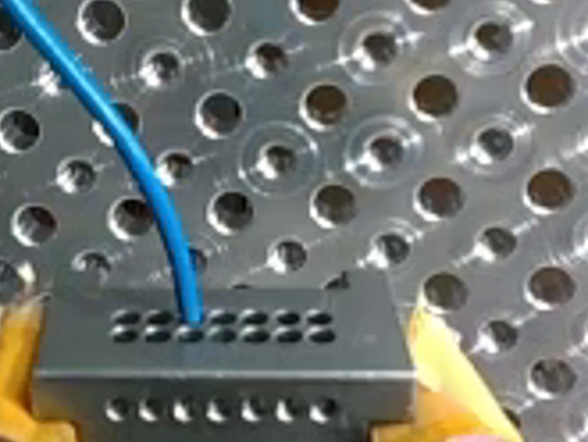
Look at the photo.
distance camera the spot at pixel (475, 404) about 128 millimetres
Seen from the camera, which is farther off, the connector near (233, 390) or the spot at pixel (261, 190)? the spot at pixel (261, 190)
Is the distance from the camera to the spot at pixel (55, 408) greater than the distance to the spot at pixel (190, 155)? no
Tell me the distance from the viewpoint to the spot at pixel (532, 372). about 223 millimetres
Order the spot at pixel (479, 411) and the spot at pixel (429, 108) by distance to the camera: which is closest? the spot at pixel (479, 411)
